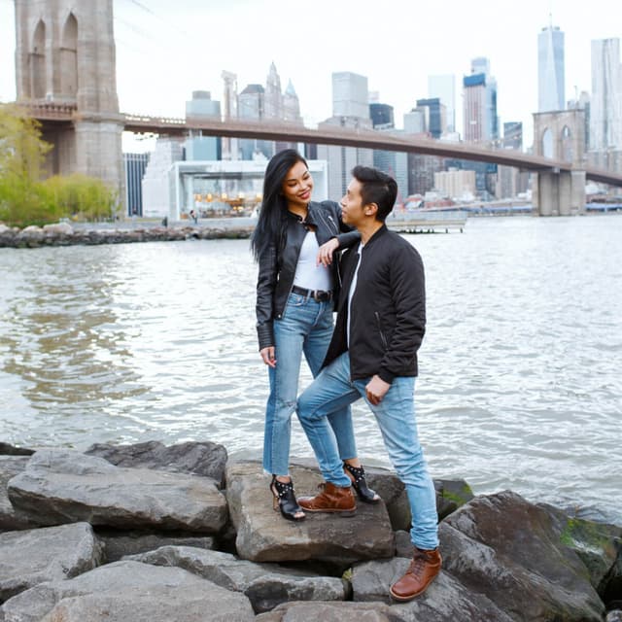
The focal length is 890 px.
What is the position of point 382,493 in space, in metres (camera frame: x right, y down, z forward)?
(0.25, 0.65, 3.18)

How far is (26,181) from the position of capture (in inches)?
1371

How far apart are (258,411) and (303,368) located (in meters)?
1.71

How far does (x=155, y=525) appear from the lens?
9.89ft

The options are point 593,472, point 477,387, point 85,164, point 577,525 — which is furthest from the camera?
point 85,164

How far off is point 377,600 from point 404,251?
0.99m

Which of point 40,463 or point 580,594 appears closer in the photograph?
point 580,594

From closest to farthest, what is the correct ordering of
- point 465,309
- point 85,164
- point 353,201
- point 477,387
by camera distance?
point 353,201 < point 477,387 < point 465,309 < point 85,164

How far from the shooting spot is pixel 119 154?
140ft

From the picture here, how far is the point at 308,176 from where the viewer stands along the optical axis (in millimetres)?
2885

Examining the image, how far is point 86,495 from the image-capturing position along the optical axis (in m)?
3.03

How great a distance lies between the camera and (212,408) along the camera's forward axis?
6.01m

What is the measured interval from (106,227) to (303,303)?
116 feet

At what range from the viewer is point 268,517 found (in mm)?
2834

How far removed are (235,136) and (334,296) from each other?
40.8m

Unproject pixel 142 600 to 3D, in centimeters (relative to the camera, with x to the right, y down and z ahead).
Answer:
(-43, 73, 226)

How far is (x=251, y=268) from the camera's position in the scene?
811 inches

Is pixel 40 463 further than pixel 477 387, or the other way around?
pixel 477 387

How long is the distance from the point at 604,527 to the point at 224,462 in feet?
5.06

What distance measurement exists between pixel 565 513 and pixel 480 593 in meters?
0.90

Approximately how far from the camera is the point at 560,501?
13.4ft

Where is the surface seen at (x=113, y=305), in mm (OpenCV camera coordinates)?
(-2762, -75, 12453)

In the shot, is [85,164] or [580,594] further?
[85,164]
